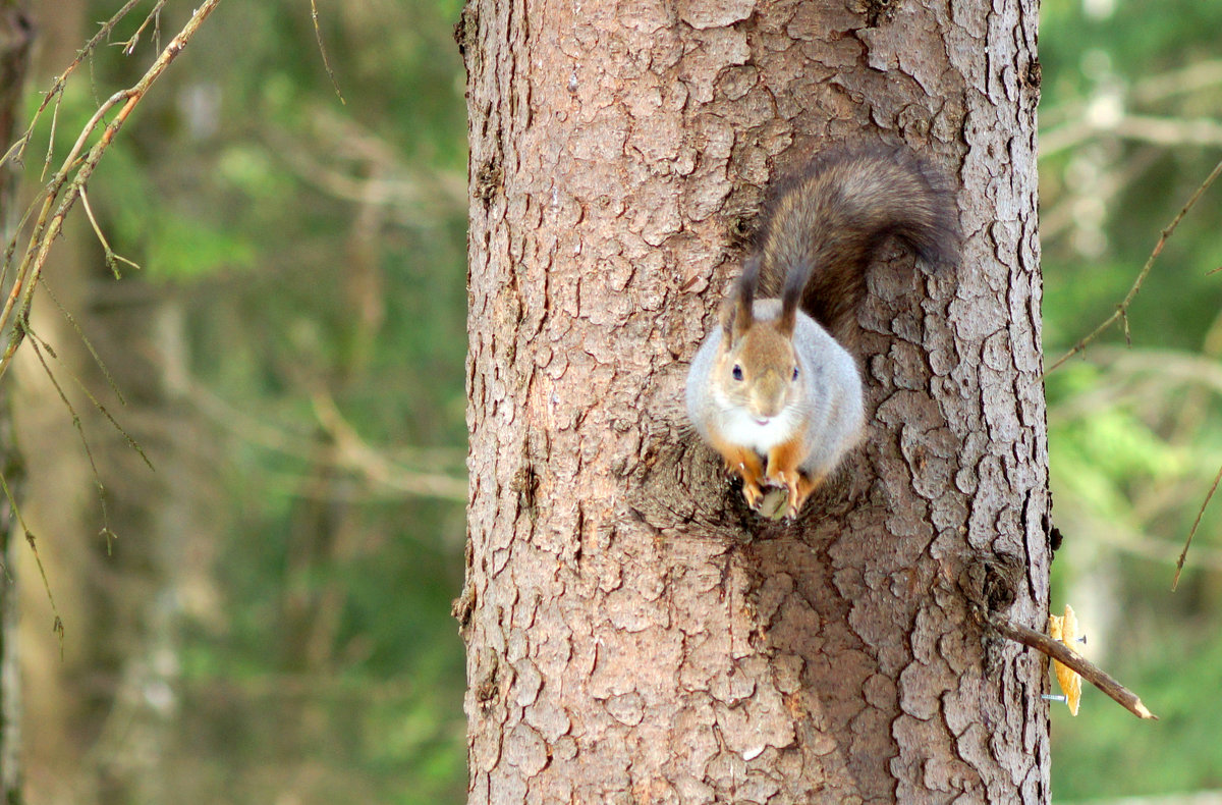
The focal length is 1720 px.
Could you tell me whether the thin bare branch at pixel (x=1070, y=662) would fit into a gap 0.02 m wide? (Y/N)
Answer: Y
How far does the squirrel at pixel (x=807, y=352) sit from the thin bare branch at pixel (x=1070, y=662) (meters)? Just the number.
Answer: 0.219
